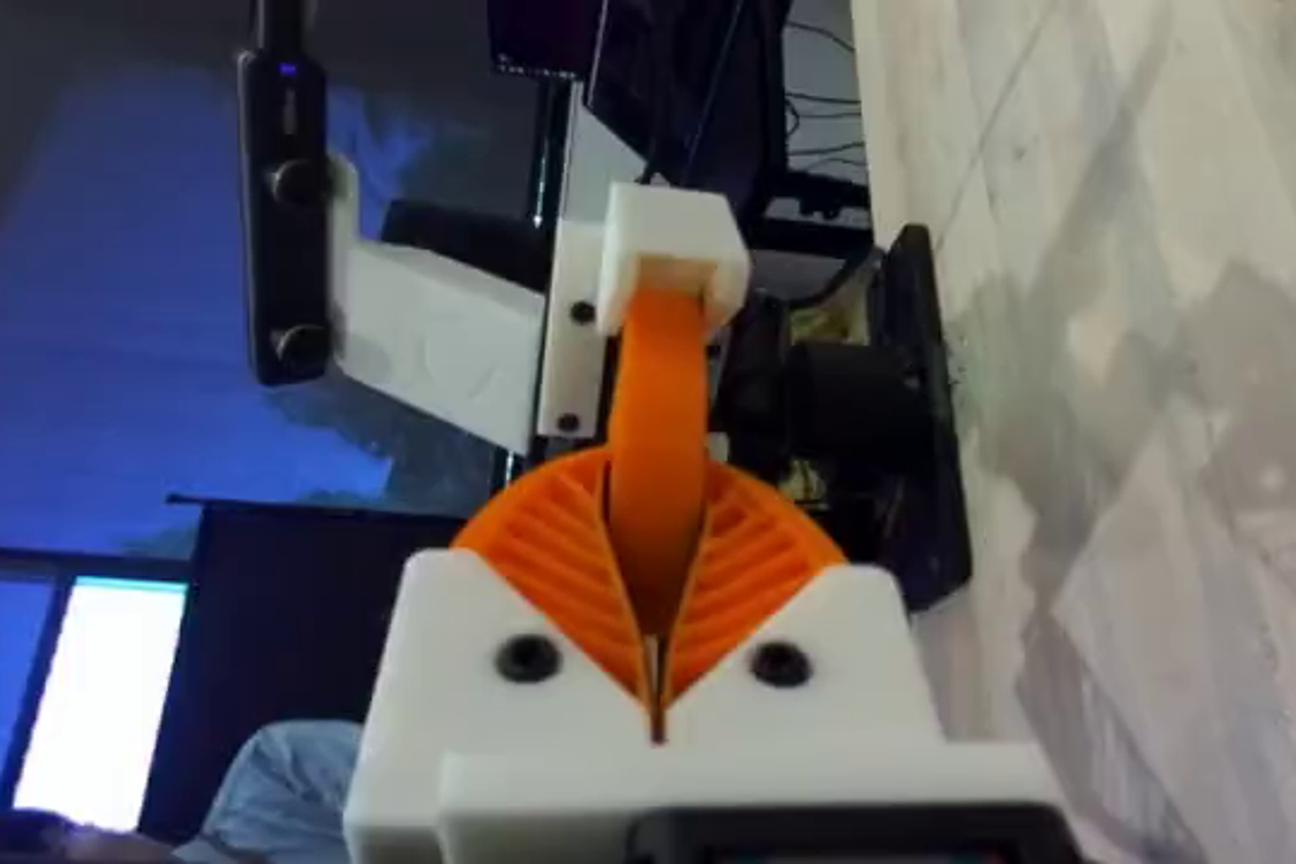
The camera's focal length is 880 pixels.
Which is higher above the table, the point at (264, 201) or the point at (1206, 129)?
The point at (264, 201)
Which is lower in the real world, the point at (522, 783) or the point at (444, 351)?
The point at (522, 783)
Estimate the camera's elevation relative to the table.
About 191 mm
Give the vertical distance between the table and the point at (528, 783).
About 191 mm
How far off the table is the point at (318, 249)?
About 282 mm
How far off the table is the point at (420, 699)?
About 204 mm
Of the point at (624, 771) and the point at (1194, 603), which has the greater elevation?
The point at (624, 771)
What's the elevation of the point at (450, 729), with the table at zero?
About 200 mm
